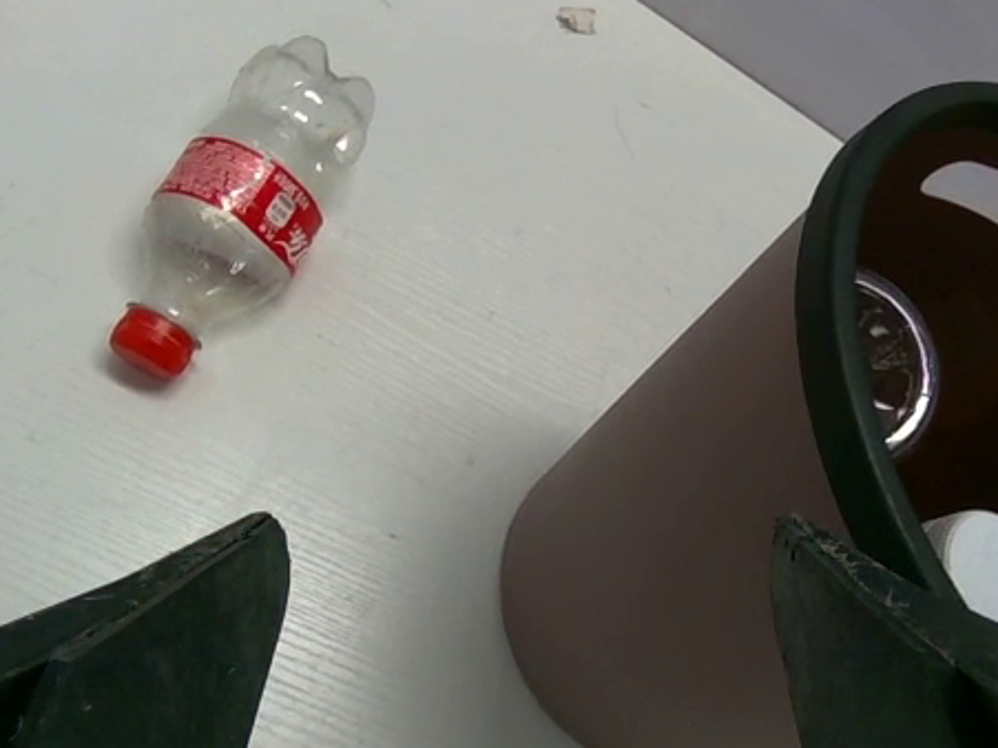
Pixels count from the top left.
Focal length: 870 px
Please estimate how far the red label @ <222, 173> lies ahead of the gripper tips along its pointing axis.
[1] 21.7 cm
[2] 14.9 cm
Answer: 1
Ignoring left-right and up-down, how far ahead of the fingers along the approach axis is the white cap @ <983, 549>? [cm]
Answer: 2.3 cm
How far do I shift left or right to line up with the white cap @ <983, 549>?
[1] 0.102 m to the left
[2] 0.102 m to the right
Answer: 2
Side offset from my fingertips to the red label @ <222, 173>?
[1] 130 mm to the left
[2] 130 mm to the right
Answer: 1
